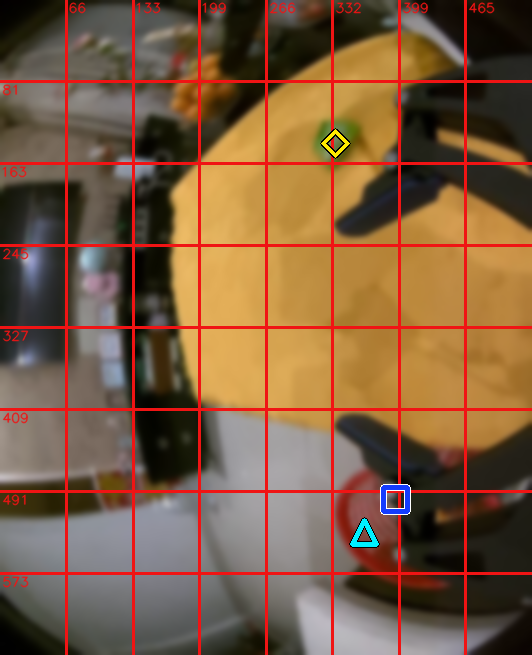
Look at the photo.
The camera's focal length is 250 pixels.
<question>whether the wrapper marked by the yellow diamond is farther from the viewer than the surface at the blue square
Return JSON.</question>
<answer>{"estimate": true}</answer>
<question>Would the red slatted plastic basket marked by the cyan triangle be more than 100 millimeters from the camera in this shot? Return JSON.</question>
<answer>{"estimate": true}</answer>
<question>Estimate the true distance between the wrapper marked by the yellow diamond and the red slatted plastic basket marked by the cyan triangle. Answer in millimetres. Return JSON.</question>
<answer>{"estimate_mm": 465}</answer>
